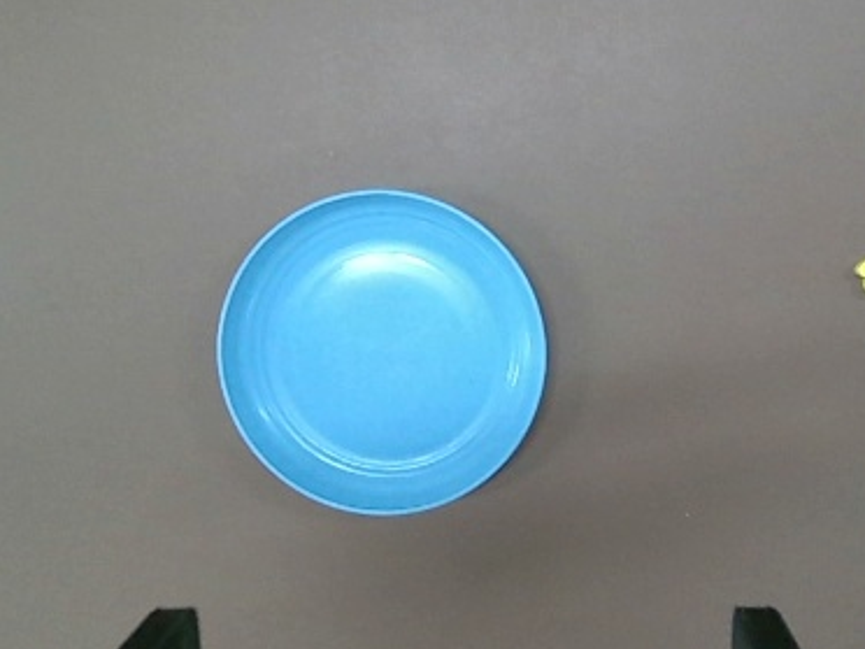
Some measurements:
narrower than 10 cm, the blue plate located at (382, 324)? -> No
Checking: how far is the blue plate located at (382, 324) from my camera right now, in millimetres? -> 560 mm
